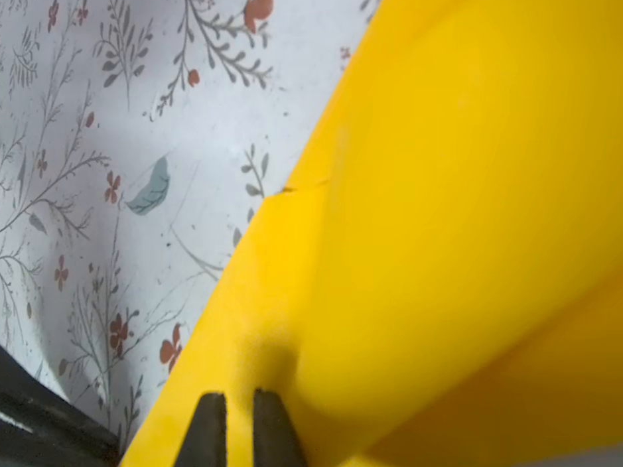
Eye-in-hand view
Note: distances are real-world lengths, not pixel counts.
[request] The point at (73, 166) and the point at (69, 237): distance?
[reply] around 1.2 inches
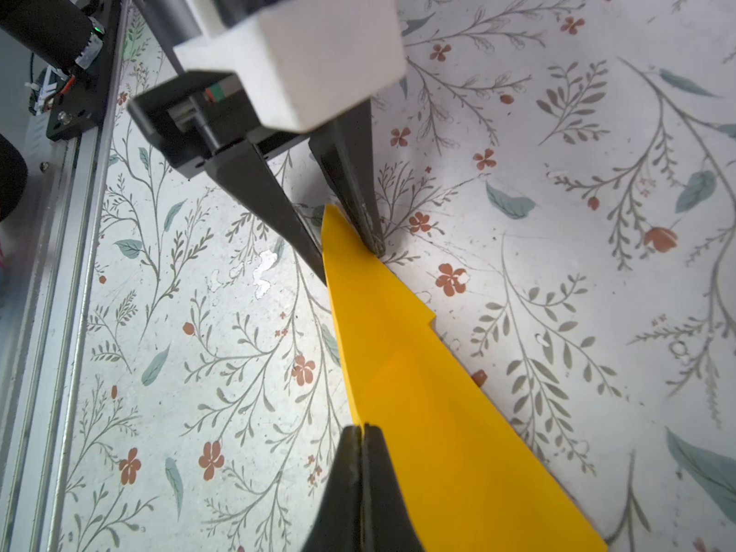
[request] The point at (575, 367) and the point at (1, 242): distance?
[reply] around 19.3 inches
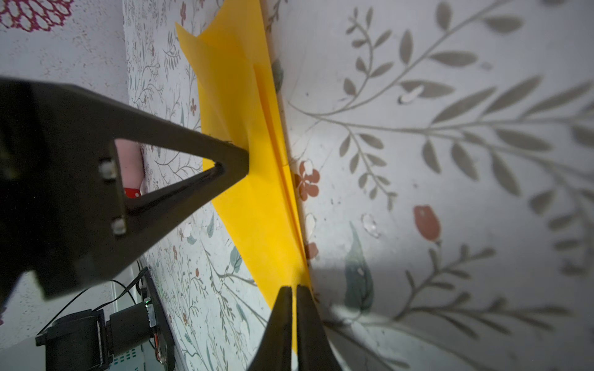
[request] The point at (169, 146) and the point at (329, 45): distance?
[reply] around 3.0 inches
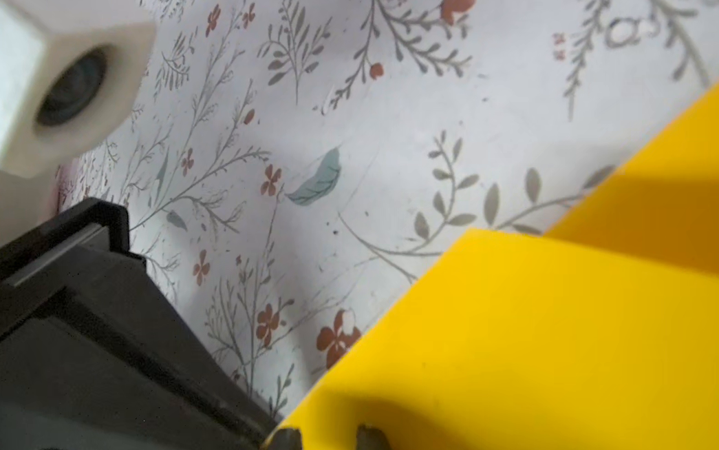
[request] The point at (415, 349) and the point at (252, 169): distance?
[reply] around 4.7 inches
